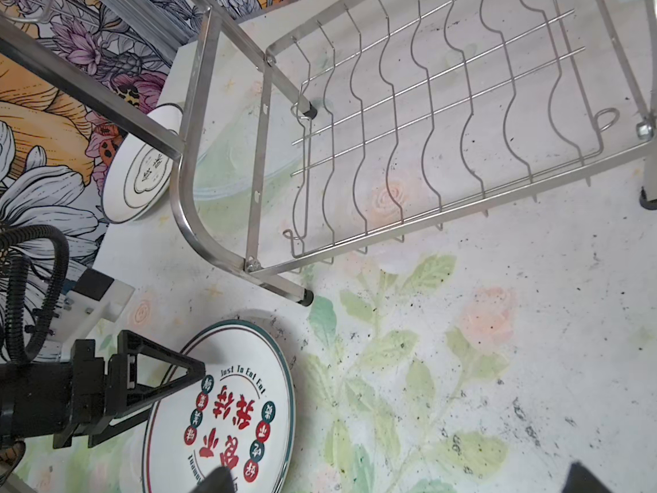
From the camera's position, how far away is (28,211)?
0.668 metres

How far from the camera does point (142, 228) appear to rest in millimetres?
630

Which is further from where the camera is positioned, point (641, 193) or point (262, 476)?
point (262, 476)

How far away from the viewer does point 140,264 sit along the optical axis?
1.954 feet

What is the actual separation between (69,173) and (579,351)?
2.496 feet

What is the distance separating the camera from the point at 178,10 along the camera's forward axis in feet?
2.542

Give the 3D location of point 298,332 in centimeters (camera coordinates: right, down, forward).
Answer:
(-2.6, 7.9, 38.7)

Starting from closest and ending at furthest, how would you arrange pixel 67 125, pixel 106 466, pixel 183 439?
pixel 183 439, pixel 106 466, pixel 67 125

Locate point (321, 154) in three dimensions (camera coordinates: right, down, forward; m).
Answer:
(-0.004, -0.097, 0.452)

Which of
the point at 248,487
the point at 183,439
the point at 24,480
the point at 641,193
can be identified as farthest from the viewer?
the point at 24,480

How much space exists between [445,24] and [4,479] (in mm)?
787

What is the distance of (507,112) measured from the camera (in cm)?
30.7

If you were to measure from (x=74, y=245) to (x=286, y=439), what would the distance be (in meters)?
0.540

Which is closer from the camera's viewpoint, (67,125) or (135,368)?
(135,368)

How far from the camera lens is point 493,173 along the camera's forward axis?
315 mm

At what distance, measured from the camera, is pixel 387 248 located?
0.355m

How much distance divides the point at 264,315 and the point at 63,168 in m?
0.478

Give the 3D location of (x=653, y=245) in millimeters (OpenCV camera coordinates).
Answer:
(221, -1, 227)

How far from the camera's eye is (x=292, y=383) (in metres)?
0.361

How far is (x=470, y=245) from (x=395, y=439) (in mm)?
157

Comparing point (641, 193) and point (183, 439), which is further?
point (183, 439)

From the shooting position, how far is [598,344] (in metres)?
0.229

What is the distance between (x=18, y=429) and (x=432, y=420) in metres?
0.309
